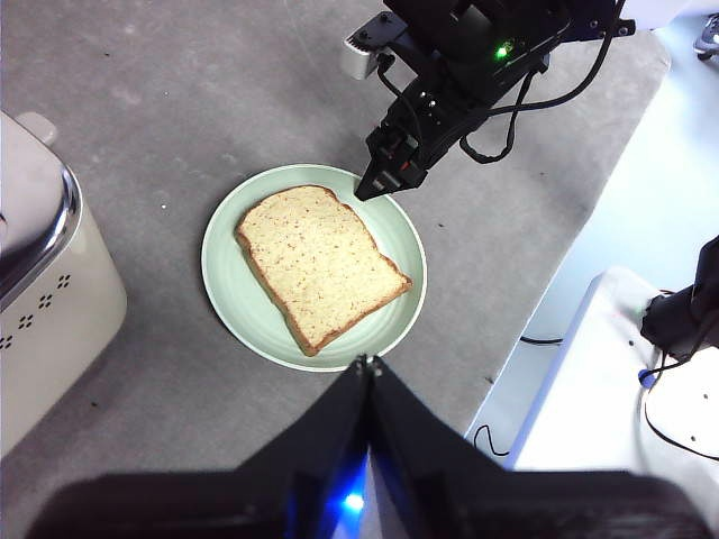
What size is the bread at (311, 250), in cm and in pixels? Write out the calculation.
True size ≈ 14.2 cm
Edges: (272, 195), (360, 319)
Size in pixels = √((360 − 272)² + (319 − 195)²) = 152 px
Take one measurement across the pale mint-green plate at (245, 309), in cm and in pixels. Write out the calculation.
True size ≈ 20.4 cm
Edges: (217, 207), (408, 330)
Size in pixels = √((408 − 217)² + (330 − 207)²) = 227 px
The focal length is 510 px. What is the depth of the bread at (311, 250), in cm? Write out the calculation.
Depth = focal length × true size ÷ size in pixels = 510 × 14.2 ÷ 152 = 47.6 cm
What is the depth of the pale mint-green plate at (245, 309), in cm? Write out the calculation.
Depth = focal length × true size ÷ size in pixels = 510 × 20.4 ÷ 227 = 45.8 cm
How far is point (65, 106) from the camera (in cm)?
47.2
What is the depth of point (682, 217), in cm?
166.7
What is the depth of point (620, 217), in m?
1.600
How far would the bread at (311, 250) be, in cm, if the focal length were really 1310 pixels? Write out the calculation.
Depth = focal length × true size ÷ size in pixels = 1310 × 14.2 ÷ 152 = 122.4 cm
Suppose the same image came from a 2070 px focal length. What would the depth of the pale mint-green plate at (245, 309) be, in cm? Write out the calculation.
Depth = focal length × true size ÷ size in pixels = 2070 × 20.4 ÷ 227 = 186.0 cm
